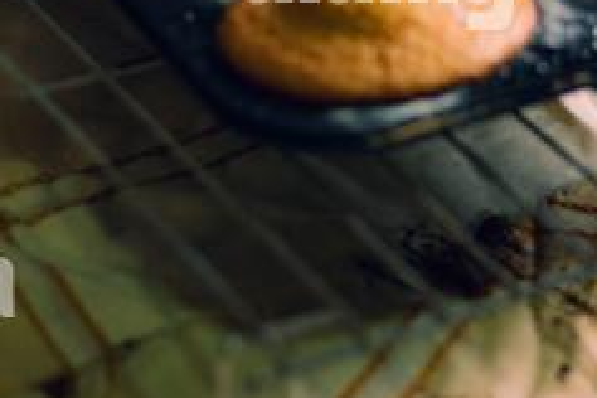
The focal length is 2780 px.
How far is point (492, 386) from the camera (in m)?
0.663
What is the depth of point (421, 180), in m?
0.720
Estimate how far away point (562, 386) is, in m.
0.662
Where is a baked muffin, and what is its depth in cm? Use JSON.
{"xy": [379, 26], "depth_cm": 64.9}
